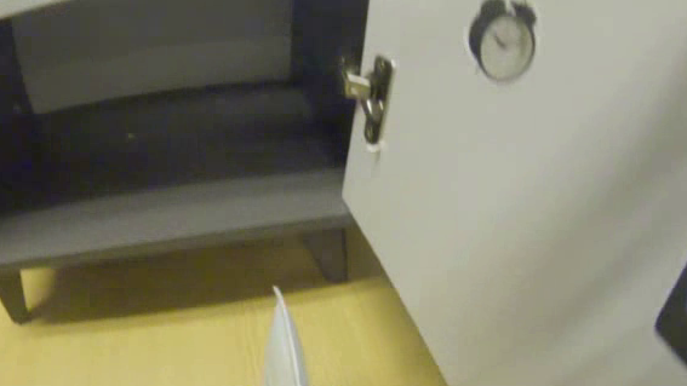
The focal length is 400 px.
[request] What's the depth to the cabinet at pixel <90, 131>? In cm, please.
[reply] About 36.2 centimeters.
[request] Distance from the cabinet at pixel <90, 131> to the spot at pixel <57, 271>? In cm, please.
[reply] About 17.7 centimeters.
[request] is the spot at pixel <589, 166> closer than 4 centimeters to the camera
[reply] No.
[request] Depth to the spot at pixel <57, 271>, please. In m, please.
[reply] About 0.330 meters.
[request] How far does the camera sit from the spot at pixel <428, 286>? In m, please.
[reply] About 0.201 meters.
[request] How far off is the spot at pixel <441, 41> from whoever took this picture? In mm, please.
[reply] About 157 millimeters.
